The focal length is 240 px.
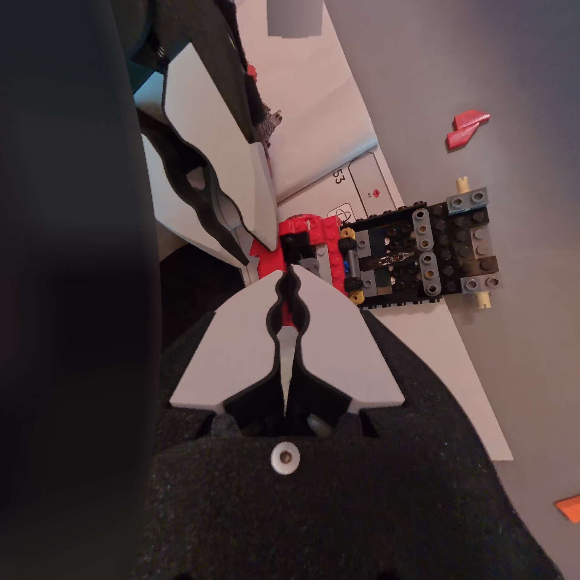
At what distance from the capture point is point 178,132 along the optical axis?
111 mm

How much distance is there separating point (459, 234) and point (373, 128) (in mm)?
80

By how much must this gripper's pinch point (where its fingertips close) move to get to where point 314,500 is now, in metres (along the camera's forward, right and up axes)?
(-0.100, 0.006, -0.048)

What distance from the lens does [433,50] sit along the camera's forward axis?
141 millimetres

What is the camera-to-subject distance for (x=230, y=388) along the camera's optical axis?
68 mm

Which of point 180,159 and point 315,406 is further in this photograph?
point 180,159

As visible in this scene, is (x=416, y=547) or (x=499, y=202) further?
(x=499, y=202)

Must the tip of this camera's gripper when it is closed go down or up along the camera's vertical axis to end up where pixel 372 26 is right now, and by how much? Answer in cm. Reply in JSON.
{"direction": "up", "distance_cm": 16.0}

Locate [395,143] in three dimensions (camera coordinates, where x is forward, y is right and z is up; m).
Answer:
(0.150, 0.065, 0.090)

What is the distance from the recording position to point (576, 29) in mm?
113

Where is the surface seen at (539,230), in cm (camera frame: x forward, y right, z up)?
(11.9, 12.2, 2.9)

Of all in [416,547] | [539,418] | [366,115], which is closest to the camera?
[416,547]

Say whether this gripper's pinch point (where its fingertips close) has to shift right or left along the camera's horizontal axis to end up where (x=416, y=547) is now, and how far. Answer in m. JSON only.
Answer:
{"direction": "right", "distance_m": 0.021}

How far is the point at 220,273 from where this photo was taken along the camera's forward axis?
0.20 meters

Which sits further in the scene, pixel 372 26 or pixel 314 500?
pixel 372 26

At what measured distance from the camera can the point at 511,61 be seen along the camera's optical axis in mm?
124

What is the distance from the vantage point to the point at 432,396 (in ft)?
0.21

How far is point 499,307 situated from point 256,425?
165 millimetres

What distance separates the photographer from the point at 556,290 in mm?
116

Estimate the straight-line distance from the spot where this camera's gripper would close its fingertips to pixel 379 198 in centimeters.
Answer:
7.5

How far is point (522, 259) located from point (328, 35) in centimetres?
19.0

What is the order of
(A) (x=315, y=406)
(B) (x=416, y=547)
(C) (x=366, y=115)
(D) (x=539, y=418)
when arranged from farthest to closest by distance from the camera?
(C) (x=366, y=115)
(D) (x=539, y=418)
(A) (x=315, y=406)
(B) (x=416, y=547)

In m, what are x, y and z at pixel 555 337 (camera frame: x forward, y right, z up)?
(0.116, 0.126, -0.023)

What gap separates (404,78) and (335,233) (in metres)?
0.10

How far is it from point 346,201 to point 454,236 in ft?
0.22

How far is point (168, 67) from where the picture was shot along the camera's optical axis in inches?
3.93
